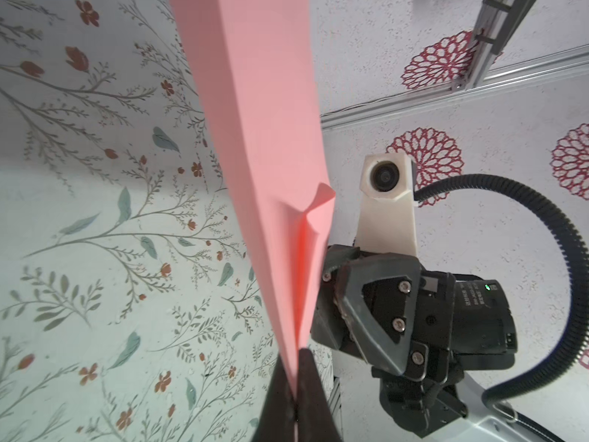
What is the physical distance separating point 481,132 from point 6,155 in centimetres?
83.5

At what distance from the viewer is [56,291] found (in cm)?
16.6

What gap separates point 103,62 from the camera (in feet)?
0.667

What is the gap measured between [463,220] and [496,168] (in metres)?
0.142

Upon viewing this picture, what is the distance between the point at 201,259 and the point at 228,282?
0.182 ft

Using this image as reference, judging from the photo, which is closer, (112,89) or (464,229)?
(112,89)

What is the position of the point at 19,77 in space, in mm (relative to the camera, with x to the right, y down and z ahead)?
(-171, -84, 156)

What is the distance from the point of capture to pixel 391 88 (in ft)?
2.151

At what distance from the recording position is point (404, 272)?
150 mm

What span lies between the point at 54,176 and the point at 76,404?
0.145m

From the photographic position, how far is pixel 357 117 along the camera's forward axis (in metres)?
0.743

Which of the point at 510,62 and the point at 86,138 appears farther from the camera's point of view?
the point at 510,62

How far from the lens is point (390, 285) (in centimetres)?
15.6

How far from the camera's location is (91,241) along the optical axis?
0.186 m

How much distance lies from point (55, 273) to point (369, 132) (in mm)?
753

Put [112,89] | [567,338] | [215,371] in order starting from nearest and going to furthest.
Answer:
[567,338] < [112,89] < [215,371]

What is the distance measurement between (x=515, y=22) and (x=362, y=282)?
16.95 inches

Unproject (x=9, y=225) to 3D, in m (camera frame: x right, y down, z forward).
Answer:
(-0.167, 0.002, 0.148)

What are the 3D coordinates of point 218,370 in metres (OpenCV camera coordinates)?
(-0.089, 0.165, 0.296)

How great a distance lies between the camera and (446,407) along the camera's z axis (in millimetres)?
236

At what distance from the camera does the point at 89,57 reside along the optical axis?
19.4cm

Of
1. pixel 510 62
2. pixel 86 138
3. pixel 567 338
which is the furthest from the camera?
pixel 510 62

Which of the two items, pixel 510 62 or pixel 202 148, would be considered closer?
pixel 202 148
